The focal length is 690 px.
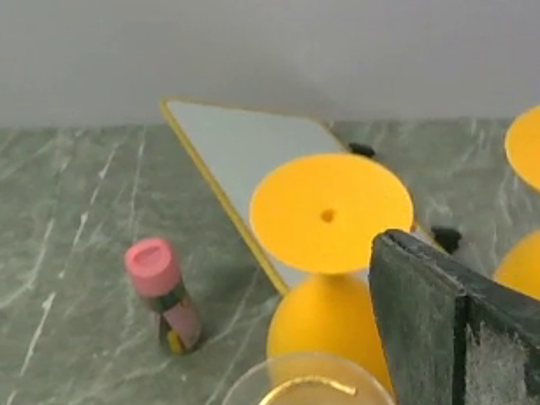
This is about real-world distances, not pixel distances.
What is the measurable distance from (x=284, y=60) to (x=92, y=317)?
0.355 metres

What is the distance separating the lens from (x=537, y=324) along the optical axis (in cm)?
9.5

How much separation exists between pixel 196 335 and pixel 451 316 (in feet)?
1.805

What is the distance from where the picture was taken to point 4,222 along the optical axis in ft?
2.618

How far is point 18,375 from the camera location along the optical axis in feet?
2.133

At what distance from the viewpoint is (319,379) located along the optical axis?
277 mm

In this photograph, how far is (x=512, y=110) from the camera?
80.7 cm

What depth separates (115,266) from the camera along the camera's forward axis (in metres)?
0.731

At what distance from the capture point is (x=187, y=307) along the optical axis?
0.614 metres

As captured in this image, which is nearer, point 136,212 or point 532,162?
point 532,162

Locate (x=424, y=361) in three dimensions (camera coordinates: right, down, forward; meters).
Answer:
(0.025, 0.026, 0.121)

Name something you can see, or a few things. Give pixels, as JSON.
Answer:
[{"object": "orange glass", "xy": [328, 268]}]

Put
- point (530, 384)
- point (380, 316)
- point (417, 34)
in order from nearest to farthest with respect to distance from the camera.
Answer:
1. point (530, 384)
2. point (380, 316)
3. point (417, 34)

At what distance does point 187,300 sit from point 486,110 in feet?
1.378

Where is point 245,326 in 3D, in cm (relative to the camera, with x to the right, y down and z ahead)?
(-2.5, 11.6, 66.2)

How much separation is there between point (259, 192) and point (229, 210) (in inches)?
9.30

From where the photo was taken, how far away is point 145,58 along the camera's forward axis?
2.679 feet

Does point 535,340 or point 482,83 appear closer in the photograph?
point 535,340
